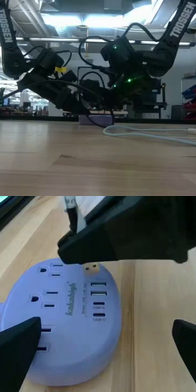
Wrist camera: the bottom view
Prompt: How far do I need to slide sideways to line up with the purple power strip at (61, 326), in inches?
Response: 1.2 left

